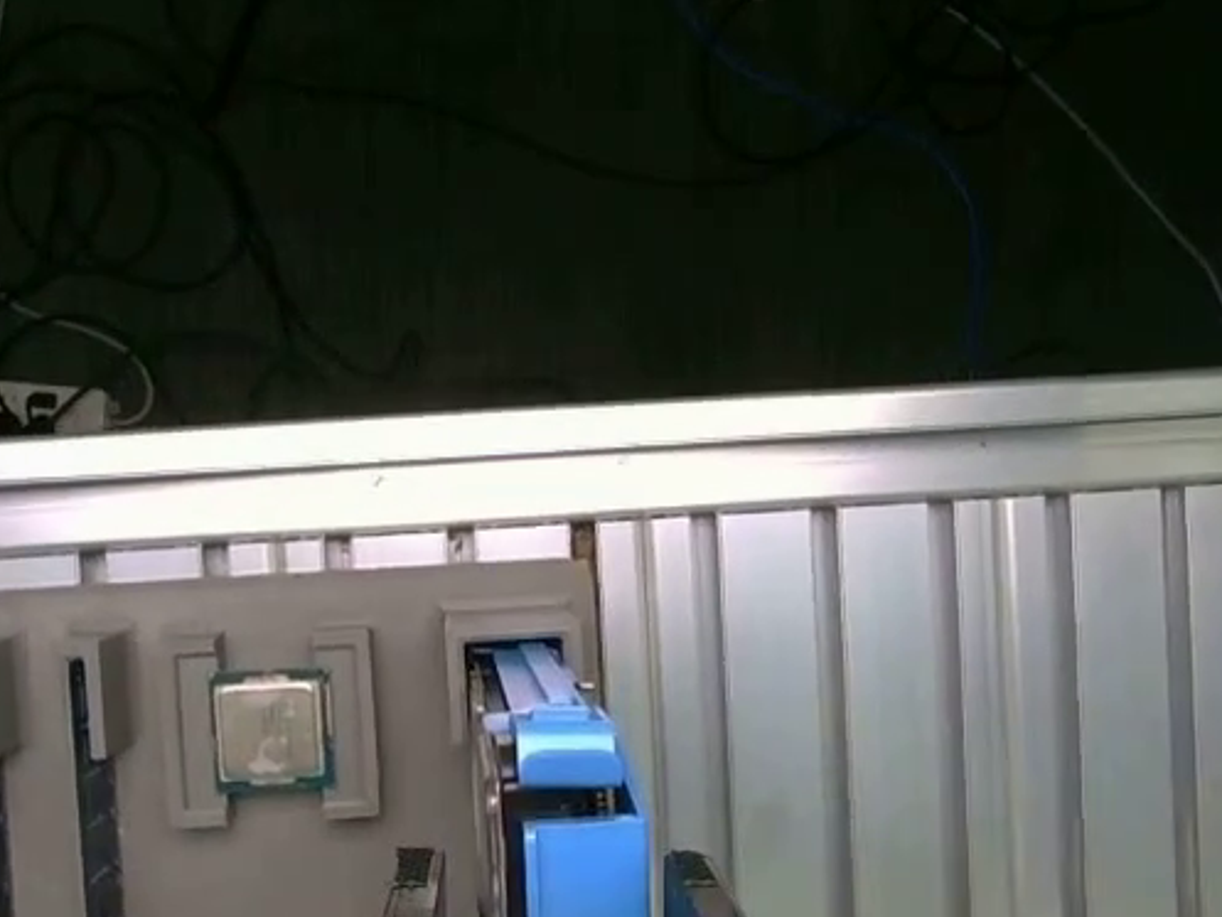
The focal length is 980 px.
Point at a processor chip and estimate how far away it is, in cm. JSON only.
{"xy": [269, 714], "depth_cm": 29.6}
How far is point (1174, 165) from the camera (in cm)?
115.5
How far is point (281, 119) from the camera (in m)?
1.126
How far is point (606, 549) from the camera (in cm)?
31.8
